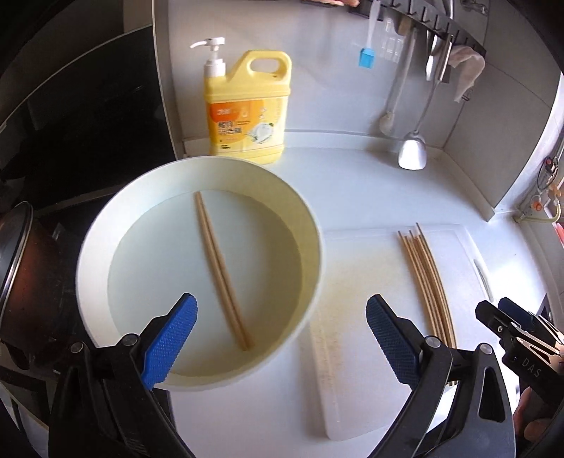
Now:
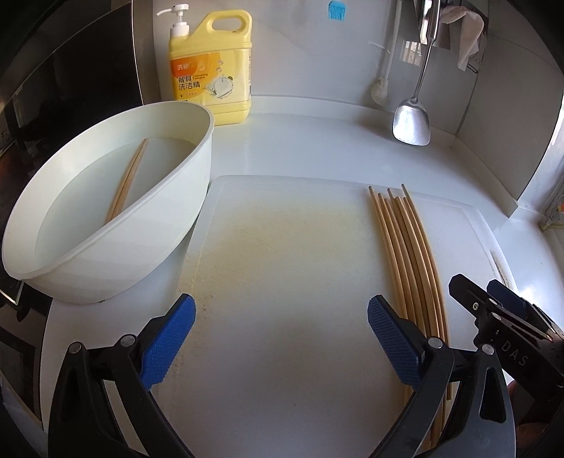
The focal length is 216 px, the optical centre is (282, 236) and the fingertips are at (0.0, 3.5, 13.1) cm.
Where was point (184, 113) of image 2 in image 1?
[242, 170]
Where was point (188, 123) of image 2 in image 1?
[247, 180]
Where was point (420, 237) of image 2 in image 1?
[433, 267]
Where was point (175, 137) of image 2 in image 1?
[232, 191]
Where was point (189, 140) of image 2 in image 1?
[250, 196]
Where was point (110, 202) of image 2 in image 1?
[204, 261]
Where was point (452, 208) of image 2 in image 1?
[448, 232]
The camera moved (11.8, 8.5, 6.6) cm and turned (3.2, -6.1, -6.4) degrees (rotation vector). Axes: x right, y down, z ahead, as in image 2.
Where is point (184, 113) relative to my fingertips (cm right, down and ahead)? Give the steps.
Match in image 1: (242, 170)
Lens distortion: too large to triangulate
Depth by eye ≈ 22.5 cm
Right of the camera ≈ -12.6 cm
Down from the camera ≈ -15.8 cm
Offset = (right, down, depth) − fingertips = (-12.6, -15.8, 22.5) − (0.0, 3.5, 13.1) = (-12.6, -19.3, 9.4) cm
Would the fingertips close on that exact spot? no
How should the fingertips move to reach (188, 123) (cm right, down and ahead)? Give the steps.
Match in image 1: (247, 180)
Lens distortion: too large to triangulate
Depth by eye ≈ 23.2 cm
Right of the camera ≈ -12.1 cm
Down from the camera ≈ -14.5 cm
Offset = (right, down, depth) − fingertips = (-12.1, -14.5, 23.2) − (0.0, 3.5, 13.1) = (-12.1, -18.0, 10.1) cm
Would the fingertips close on that exact spot? no
